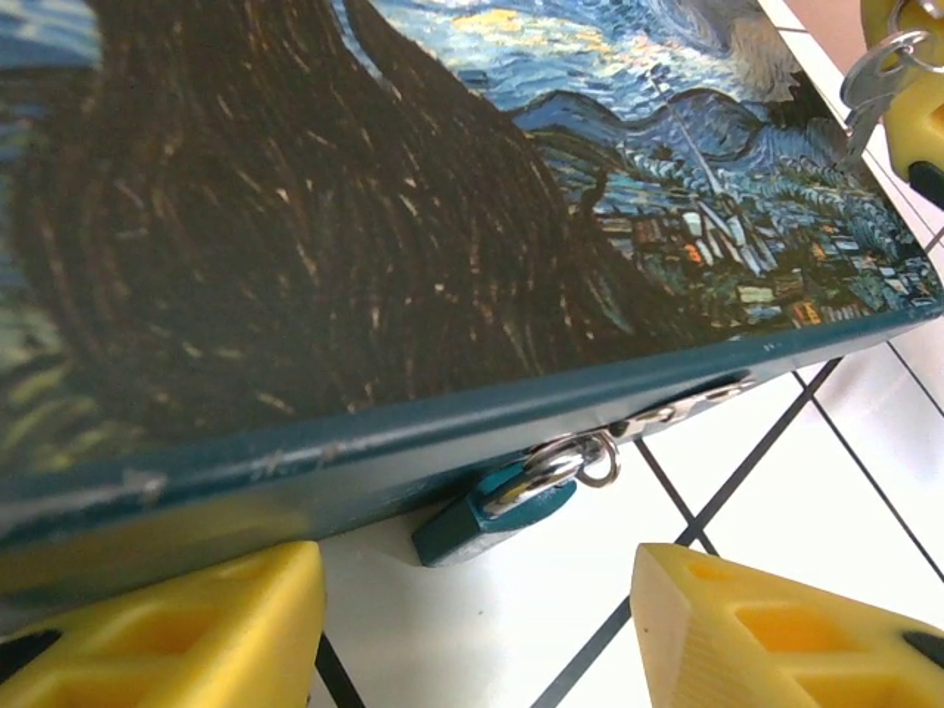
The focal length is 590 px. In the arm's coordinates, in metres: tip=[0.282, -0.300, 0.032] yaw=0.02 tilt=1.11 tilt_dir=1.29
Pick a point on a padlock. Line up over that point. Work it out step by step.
Padlock: pixel (493, 518)
Spot straight below the gripper: (414, 594)
Error right in the image ≈ 0.003 m
Error up in the image ≈ 0.009 m
Image right, in the arm's axes = (cos(yaw), sin(yaw)) = (cos(0.02), sin(0.02)) = (1.000, 0.020)
Image up, in the arm's axes = (-sin(yaw), cos(yaw)) = (-0.020, 1.000)
Move = error right · image right + error up · image up = 0.003 · (1.000, 0.020) + 0.009 · (-0.020, 1.000) = (0.003, 0.009) m
Goal = tip + move = (0.282, -0.300) + (0.003, 0.009) = (0.285, -0.291) m
Length of the move = √(0.003² + 0.009²) = 0.009 m
Lined up to begin with (within 0.02 m)? 0.009 < 0.02, so yes
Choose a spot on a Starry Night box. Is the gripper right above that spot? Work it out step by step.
Starry Night box: pixel (443, 220)
Spot straight below the gripper: (414, 594)
Error right in the image ≈ -0.034 m, ignoring height (the point only appears right of the landing spot because of the viewpoint)
Error up in the image ≈ 0.016 m
Image right, in the arm's axes = (cos(yaw), sin(yaw)) = (cos(0.02), sin(0.02)) = (1.000, 0.020)
Image up, in the arm's axes = (-sin(yaw), cos(yaw)) = (-0.020, 1.000)
Move = error right · image right + error up · image up = -0.034 · (1.000, 0.020) + 0.016 · (-0.020, 1.000) = (-0.034, 0.015) m
Goal = tip + move = (0.282, -0.300) + (-0.034, 0.015) = (0.248, -0.285) m
Length of the move = √((-0.034)² + 0.015²) = 0.037 m
Lined up (within 0.02 m)? 0.037 ≥ 0.02, so no
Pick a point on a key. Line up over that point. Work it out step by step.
Key: pixel (873, 73)
Spot straight below the gripper: (414, 594)
Error right in the image ≈ 0.042 m
Error up in the image ≈ 0.076 m
Image right, in the arm's axes = (cos(yaw), sin(yaw)) = (cos(0.02), sin(0.02)) = (1.000, 0.020)
Image up, in the arm's axes = (-sin(yaw), cos(yaw)) = (-0.020, 1.000)
Move = error right · image right + error up · image up = 0.042 · (1.000, 0.020) + 0.076 · (-0.020, 1.000) = (0.040, 0.077) m
Goal = tip + move = (0.282, -0.300) + (0.040, 0.077) = (0.322, -0.223) m
Length of the move = √(0.040² + 0.077²) = 0.087 m
Lined up to begin with (within 0.02 m)? 0.087 ≥ 0.02, so no
